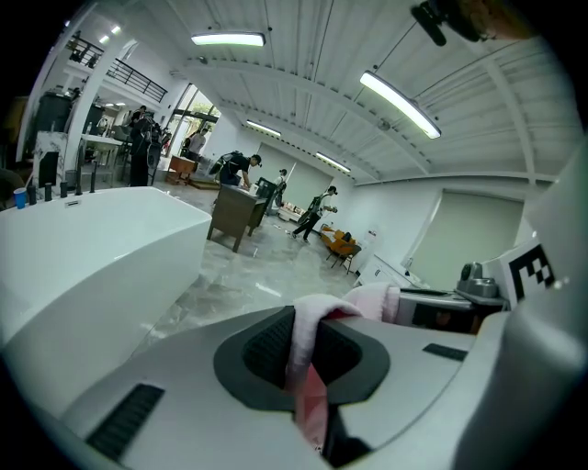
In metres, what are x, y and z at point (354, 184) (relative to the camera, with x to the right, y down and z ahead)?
(2.067, -1.905, 4.680)

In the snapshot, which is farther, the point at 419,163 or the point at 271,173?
the point at 271,173

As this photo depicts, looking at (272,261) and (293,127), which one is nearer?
(272,261)

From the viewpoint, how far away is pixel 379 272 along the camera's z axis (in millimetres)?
2109

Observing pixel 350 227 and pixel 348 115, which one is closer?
pixel 348 115

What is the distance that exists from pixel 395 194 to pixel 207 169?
641.5 cm

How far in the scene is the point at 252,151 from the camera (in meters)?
4.359

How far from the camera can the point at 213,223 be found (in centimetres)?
156.0

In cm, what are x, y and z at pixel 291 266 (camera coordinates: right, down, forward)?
(-8.7, 47.1, 210.6)

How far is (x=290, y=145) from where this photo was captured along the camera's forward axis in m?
4.314

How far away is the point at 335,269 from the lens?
294.9 centimetres

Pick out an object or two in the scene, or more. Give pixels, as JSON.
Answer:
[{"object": "pink cloth", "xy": [307, 353]}]

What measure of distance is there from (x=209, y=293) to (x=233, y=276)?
33.5 centimetres

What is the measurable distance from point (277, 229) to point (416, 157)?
3532 mm

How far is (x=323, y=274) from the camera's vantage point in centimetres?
239.4

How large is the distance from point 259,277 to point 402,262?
8.376 ft

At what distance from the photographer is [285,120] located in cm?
325.7

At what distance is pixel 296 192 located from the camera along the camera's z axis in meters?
4.794
